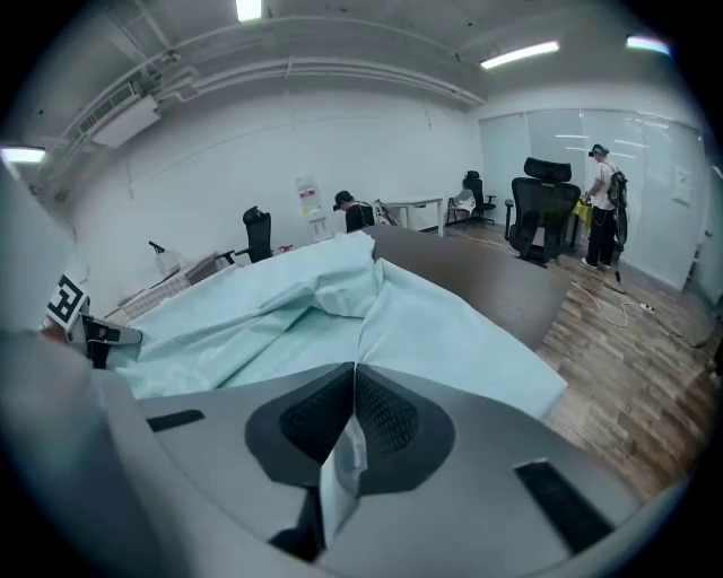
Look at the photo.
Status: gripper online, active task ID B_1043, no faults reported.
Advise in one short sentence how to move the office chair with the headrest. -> Hold it by the backrest and push it slowly, keeping clear of the cables on the floor.
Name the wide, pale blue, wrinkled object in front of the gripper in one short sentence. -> It is a sheet of cloth or similar soft material.
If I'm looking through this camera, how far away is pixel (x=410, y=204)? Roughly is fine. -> Approx. 1.9 metres
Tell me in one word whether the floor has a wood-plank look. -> Yes
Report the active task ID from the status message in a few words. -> Task ID B_1043
